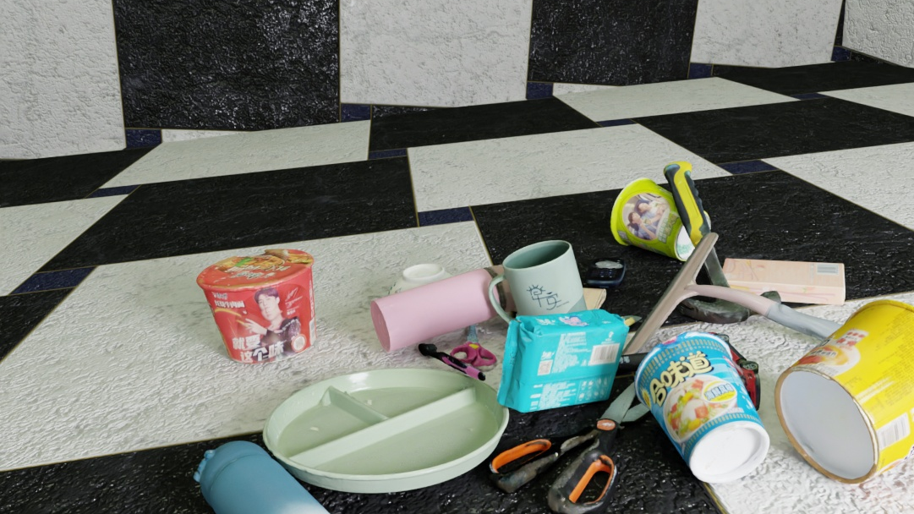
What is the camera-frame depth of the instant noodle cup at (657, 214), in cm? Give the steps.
Edges: (610, 221), (694, 245)
Actual size parallel to the image plane ≈ 13.4 cm
Size in the image = √((694 - 610)² + (245 - 221)²) = 87 px
Focal length ≈ 780 px
Distance from the camera = focal length · actual size / size in the image = 780 · 13.4 / 87 = 120.1 cm
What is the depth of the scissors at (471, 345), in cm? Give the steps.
Edges: (465, 341), (496, 363)
Actual size parallel to the image plane ≈ 4.6 cm
Size in the image = √((496 - 465)² + (363 - 341)²) = 38 px
Distance from the camera = focal length · actual size / size in the image = 780 · 4.6 / 38 = 94.4 cm
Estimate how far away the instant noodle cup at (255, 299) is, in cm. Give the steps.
Edges: (196, 283), (313, 283)
Actual size parallel to the image plane ≈ 14.4 cm
Size in the image = 313 - 196 = 117 px
Distance from the camera = focal length · actual size / size in the image = 780 · 14.4 / 117 = 96.0 cm
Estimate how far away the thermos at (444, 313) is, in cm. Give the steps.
Edges: (371, 311), (502, 272)
Actual size parallel to the image plane ≈ 17.1 cm
Size in the image = √((502 - 371)² + (311 - 272)²) = 137 px
Distance from the camera = focal length · actual size / size in the image = 780 · 17.1 / 137 = 97.4 cm
